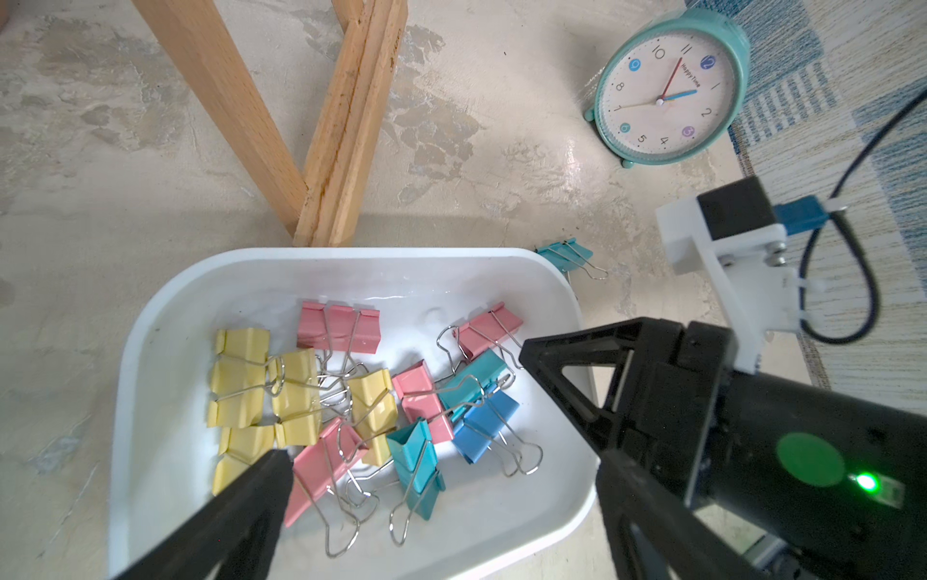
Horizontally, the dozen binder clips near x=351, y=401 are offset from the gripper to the left.
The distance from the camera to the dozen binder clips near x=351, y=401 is 210 mm.
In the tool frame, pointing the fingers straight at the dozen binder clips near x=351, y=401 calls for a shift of 63 mm to the left and 72 mm down.
